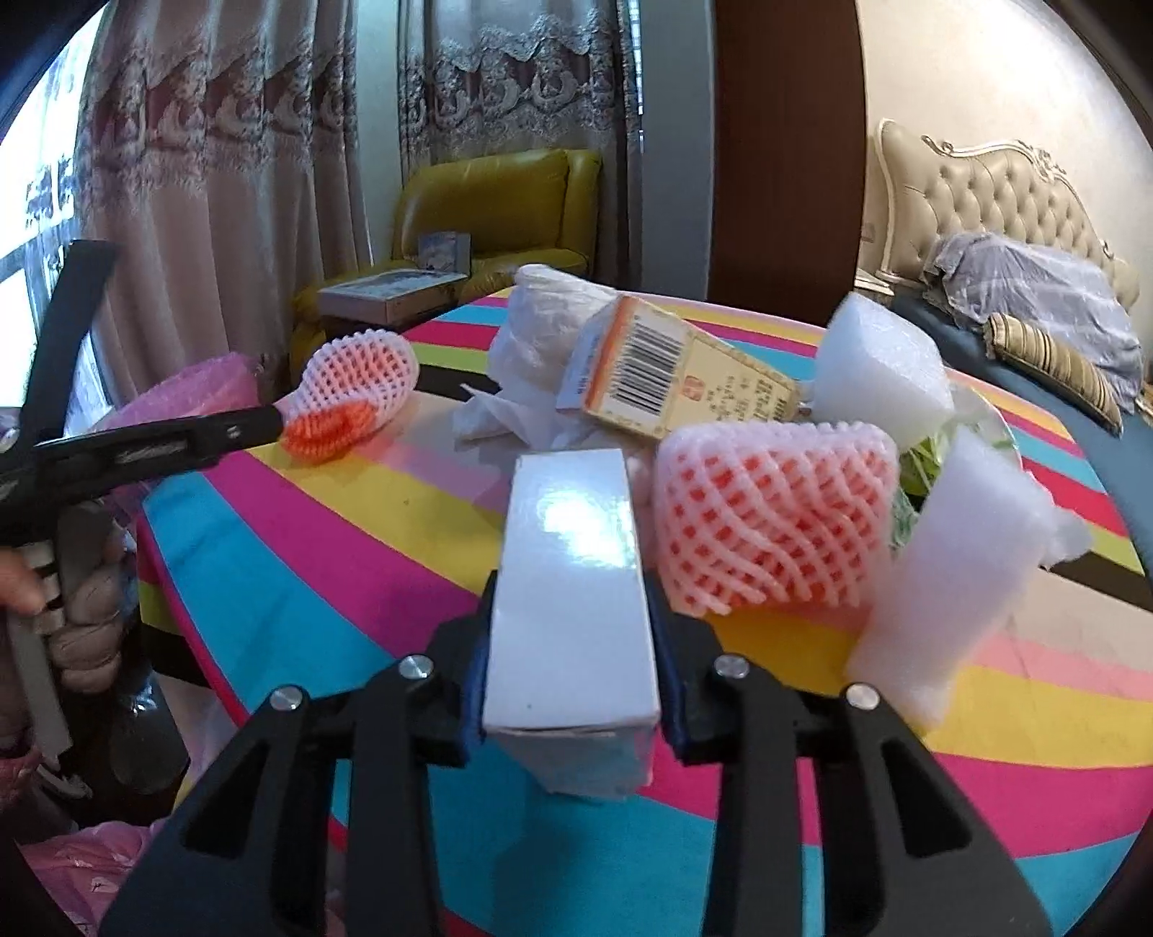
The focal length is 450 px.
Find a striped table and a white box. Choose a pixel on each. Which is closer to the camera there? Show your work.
Striped table: pixel (346, 533), depth ≈ 21.3 cm
White box: pixel (572, 605), depth ≈ 9.7 cm
Compare the depths: 9.7 < 21.3
Answer: white box
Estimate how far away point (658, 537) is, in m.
0.151
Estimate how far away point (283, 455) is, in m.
0.280
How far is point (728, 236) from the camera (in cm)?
66.0
